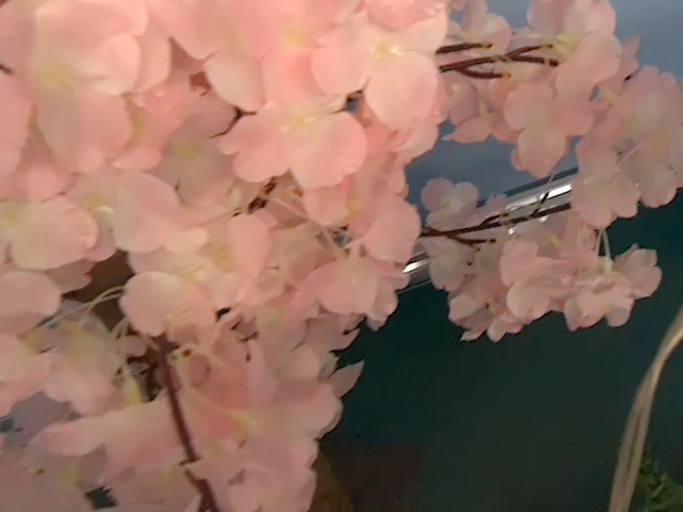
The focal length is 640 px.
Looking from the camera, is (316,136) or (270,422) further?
(270,422)

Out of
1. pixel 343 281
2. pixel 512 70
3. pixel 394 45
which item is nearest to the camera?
pixel 394 45

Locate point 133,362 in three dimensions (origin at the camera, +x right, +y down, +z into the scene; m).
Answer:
(-0.057, 0.029, 0.218)

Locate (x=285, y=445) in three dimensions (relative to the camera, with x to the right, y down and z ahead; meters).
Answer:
(-0.015, 0.057, 0.226)

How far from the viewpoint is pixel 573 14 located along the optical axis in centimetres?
23.8

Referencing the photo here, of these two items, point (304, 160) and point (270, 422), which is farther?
point (270, 422)

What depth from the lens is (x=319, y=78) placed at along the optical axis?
16.4 centimetres

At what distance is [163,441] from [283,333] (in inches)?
1.70

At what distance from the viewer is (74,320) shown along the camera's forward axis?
22.1 cm

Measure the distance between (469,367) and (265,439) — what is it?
37.8cm

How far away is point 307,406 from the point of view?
23.4cm

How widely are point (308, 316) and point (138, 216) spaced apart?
0.183 ft

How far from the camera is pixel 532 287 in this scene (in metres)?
0.28

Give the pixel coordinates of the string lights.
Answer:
(653,376)

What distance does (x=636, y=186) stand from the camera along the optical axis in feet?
0.85

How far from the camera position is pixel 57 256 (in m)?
0.19

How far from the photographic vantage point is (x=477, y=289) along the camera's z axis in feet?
1.15

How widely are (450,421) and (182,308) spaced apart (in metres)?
0.39
